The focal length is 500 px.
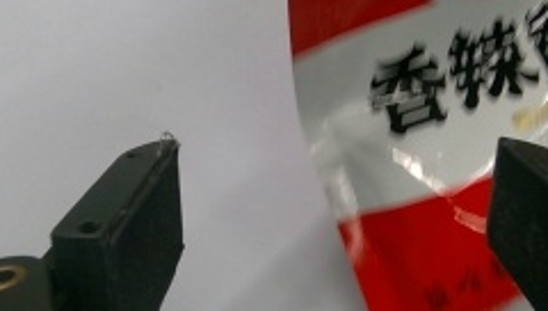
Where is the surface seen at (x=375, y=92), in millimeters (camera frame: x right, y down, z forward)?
(31, -19, 152)

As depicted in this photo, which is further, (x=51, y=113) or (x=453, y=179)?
(x=51, y=113)

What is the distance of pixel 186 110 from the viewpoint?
0.232 m

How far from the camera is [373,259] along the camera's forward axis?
0.159m

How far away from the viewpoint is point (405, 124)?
153 mm

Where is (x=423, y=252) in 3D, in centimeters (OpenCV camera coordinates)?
(4.8, 3.1, 15.7)

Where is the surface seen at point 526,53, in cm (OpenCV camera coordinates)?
(8.0, -3.2, 15.4)

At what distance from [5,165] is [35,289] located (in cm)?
17.9

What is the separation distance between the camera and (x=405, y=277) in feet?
0.522

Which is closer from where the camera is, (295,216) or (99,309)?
(99,309)

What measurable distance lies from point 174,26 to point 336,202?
14.8cm

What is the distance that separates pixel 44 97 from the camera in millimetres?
239

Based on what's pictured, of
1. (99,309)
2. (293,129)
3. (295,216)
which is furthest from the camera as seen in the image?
(293,129)

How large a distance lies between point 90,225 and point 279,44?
19.0 cm

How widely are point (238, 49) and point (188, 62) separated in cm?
2.6

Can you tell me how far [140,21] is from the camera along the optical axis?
26.0cm

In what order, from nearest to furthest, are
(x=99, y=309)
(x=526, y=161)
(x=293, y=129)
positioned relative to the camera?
1. (x=99, y=309)
2. (x=526, y=161)
3. (x=293, y=129)

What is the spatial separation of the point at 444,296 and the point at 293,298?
0.057 m

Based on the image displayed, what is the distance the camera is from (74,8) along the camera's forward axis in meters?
0.267

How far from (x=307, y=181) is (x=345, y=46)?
0.258 feet

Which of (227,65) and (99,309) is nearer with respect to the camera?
(99,309)

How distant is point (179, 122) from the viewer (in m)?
0.229

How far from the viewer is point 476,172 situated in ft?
0.508
